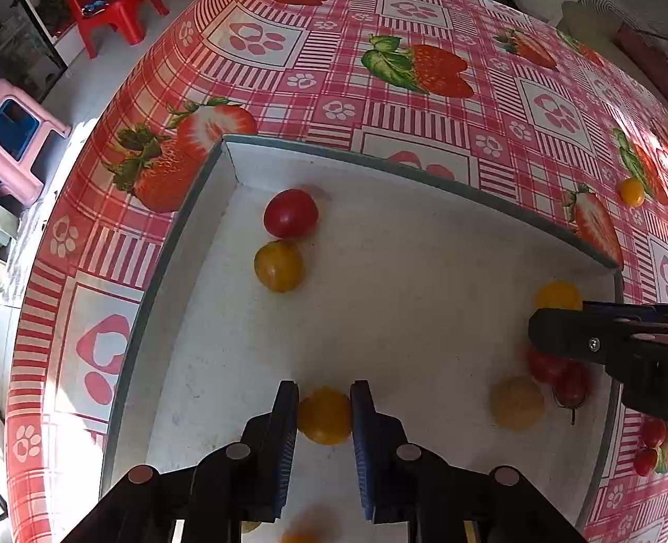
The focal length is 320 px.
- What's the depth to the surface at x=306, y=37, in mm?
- 210 millimeters.
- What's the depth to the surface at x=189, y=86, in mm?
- 162 millimeters.
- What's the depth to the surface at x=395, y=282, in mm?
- 142 millimeters.
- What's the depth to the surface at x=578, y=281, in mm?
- 140 millimeters.
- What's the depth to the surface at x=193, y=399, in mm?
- 121 millimeters.
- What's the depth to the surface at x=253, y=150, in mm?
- 132 millimeters.
